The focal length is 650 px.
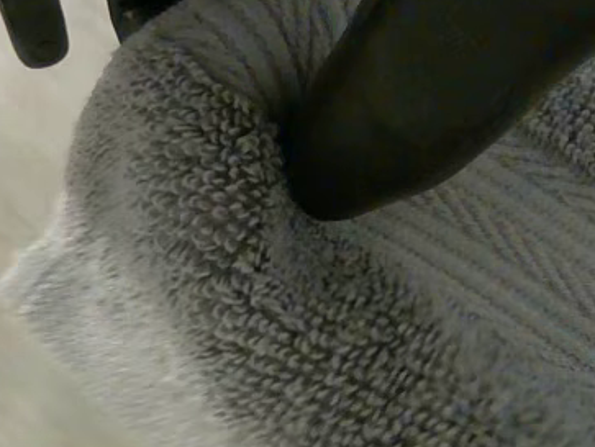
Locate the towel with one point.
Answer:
[490,388]

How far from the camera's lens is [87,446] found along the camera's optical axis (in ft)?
1.606

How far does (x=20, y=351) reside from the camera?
498mm

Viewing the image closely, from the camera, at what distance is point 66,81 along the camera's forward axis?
534mm

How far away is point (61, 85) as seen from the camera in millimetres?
533

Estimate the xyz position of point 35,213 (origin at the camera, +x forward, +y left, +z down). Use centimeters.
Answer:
(51.5, 21.8, -0.8)

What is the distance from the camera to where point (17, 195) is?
0.516 m

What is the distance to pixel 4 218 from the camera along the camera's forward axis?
0.512 metres

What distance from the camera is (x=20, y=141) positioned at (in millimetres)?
523

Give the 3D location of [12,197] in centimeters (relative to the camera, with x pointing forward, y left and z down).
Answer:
(51.5, 23.7, -2.2)

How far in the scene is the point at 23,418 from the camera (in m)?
0.488
